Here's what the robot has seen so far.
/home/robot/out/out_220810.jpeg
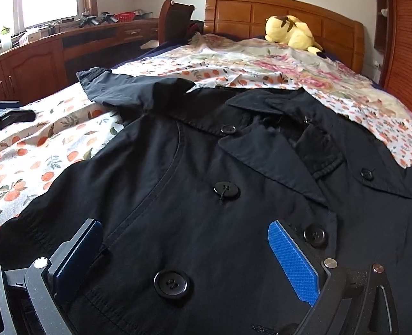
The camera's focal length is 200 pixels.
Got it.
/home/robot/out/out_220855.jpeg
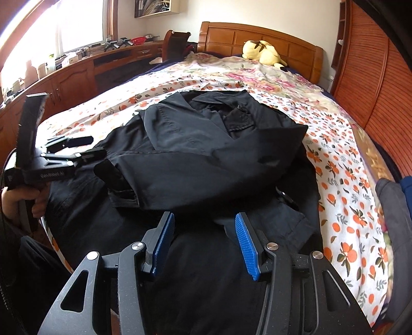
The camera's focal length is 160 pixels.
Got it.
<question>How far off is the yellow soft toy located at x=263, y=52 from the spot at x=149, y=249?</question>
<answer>My estimate is 1701 mm.</answer>
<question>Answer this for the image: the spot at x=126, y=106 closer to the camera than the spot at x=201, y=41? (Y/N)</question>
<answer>Y</answer>
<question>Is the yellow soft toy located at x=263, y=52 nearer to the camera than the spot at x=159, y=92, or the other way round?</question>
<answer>The spot at x=159, y=92, by the look of it.</answer>
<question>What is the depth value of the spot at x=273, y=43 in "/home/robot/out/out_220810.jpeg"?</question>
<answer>The depth is 1135 mm.</answer>
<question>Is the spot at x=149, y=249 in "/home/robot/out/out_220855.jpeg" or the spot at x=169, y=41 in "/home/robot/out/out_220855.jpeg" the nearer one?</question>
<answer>Pretty sure it's the spot at x=149, y=249 in "/home/robot/out/out_220855.jpeg".</answer>
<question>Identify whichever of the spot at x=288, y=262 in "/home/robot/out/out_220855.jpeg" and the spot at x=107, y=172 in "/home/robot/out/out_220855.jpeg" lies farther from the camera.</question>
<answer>The farther one is the spot at x=107, y=172 in "/home/robot/out/out_220855.jpeg".</answer>
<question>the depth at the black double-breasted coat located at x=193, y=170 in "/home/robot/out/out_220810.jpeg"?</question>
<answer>That's 199 mm.</answer>
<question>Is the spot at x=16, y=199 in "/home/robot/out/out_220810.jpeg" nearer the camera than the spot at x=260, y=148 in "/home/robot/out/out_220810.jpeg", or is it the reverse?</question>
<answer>The spot at x=16, y=199 in "/home/robot/out/out_220810.jpeg".</answer>
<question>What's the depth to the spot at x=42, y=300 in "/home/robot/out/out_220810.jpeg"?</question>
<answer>Somewhere near 38 mm.</answer>
